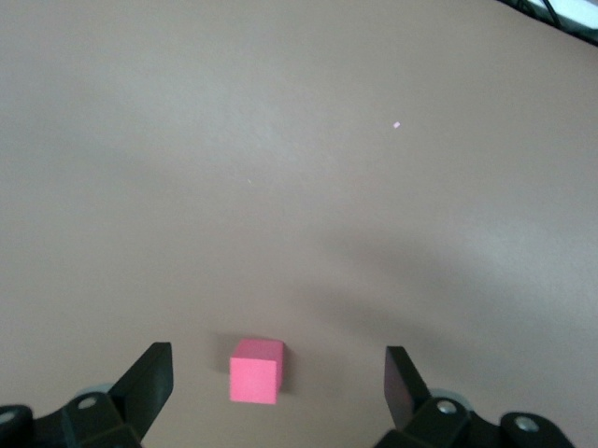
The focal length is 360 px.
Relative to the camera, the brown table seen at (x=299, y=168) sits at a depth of 19.2 in.
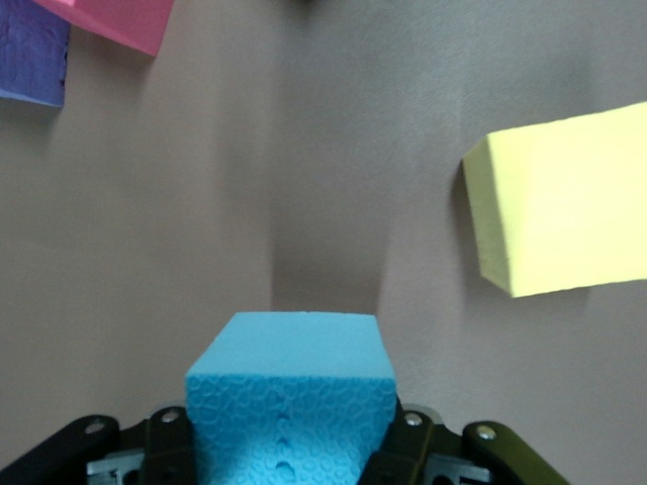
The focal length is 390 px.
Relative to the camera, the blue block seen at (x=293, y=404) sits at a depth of 4.2 in.
